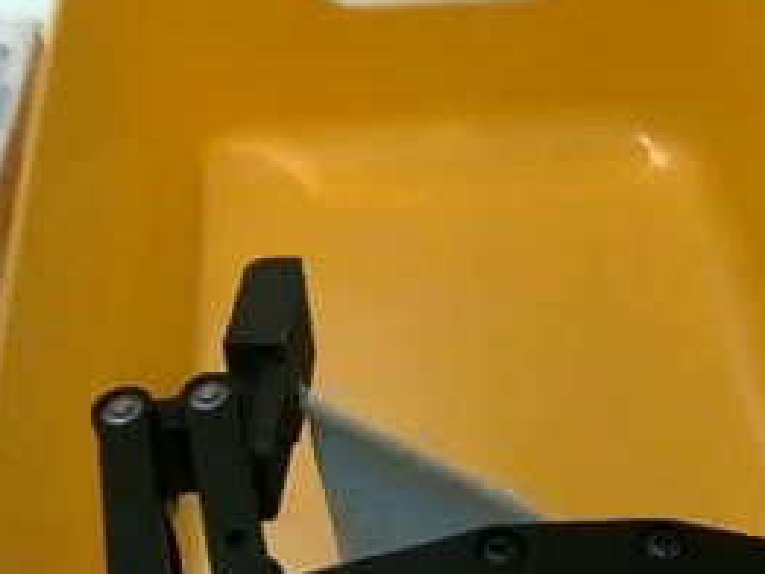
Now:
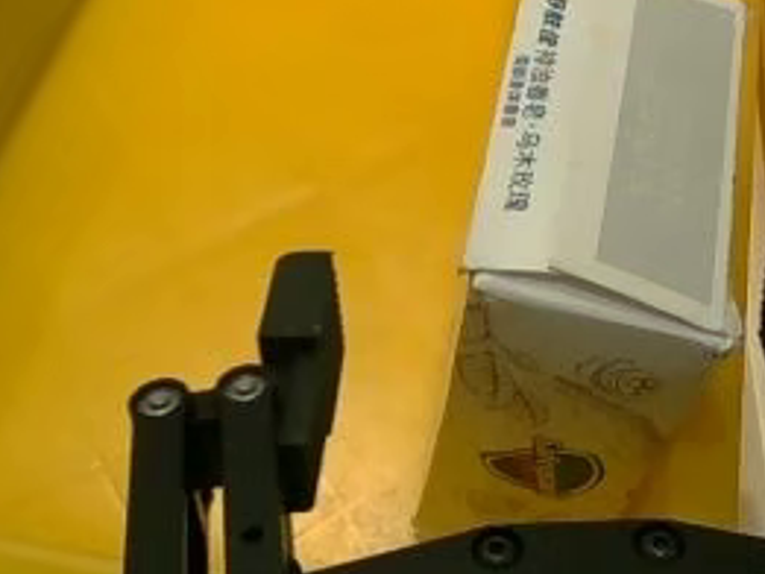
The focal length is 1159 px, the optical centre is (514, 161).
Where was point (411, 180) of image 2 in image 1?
out of view
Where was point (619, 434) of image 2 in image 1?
out of view
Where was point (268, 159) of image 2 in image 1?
out of view
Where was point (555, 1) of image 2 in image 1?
out of view
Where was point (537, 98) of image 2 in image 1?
out of view
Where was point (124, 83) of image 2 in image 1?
out of view
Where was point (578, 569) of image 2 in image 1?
on the gripper
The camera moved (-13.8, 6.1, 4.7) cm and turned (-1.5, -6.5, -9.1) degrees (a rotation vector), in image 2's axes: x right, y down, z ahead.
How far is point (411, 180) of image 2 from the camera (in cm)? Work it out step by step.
In image 1: out of view, so can't triangulate
Estimated depth ≈ 28.0 cm
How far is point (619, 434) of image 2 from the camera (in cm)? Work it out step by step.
In image 1: out of view, so can't triangulate
Estimated depth ≈ 16.8 cm
